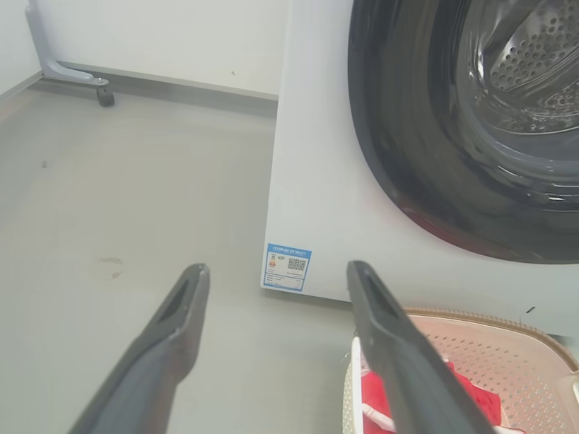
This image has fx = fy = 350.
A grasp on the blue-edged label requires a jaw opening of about sixty-seven millimetres.
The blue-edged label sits five hundred thirty-five millimetres from the camera.
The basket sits four hundred ninety-four millimetres from the camera.
